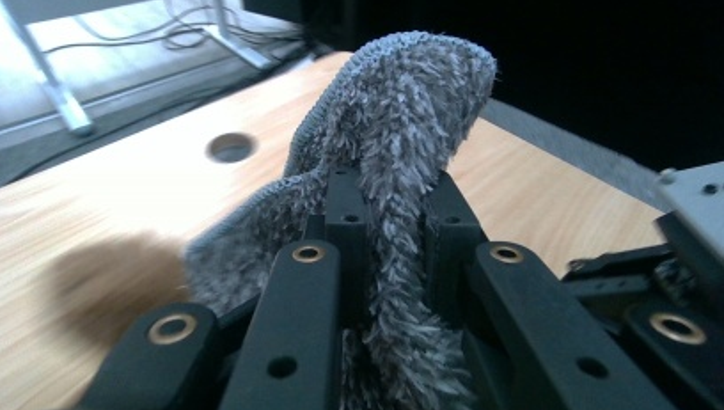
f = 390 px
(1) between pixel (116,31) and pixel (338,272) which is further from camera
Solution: pixel (116,31)
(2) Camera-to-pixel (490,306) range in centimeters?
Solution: approx. 6.8 cm
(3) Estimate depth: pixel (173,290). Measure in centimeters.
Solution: approx. 28.4 cm
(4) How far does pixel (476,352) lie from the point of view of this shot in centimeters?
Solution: approx. 7.2 cm
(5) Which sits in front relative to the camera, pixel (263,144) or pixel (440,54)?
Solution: pixel (440,54)
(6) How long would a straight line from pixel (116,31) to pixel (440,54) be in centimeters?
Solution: approx. 235.5 cm
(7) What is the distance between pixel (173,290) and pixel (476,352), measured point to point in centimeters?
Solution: approx. 26.9 cm
